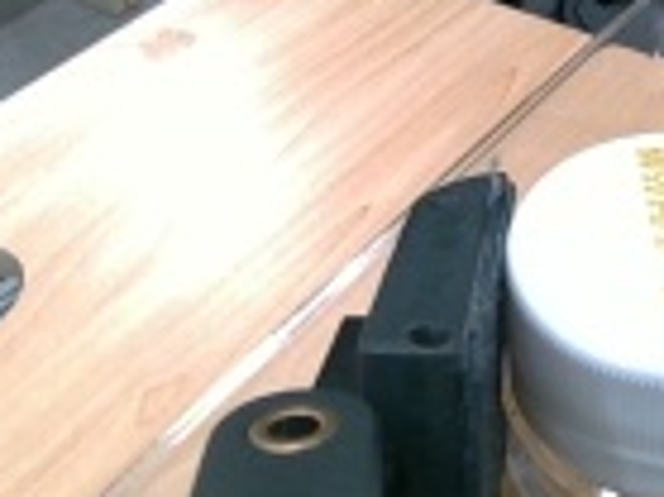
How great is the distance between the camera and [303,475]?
6.7cm

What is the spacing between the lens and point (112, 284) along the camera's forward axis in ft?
1.299

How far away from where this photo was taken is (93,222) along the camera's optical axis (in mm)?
422

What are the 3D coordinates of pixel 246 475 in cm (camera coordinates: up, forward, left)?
(-1.4, 6.8, 0.5)

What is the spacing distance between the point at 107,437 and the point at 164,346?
37 mm

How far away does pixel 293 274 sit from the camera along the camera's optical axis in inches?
14.98

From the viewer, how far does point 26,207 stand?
435 mm

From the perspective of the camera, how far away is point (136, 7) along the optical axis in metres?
1.713

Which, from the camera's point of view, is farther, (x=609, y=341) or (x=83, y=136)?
(x=83, y=136)

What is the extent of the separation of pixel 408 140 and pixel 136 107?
123mm

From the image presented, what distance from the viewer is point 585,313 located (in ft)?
0.263

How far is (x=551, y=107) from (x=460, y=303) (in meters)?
0.262

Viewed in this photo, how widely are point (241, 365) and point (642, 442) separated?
0.903ft

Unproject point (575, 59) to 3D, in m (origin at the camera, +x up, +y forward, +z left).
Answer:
(0.061, 0.325, -0.078)

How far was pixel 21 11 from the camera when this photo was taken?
1.759 metres

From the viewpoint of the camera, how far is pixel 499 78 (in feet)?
1.448

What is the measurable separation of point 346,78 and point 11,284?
0.512 feet

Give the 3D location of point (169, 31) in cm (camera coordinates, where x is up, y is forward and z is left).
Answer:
(10.2, 50.9, 7.3)
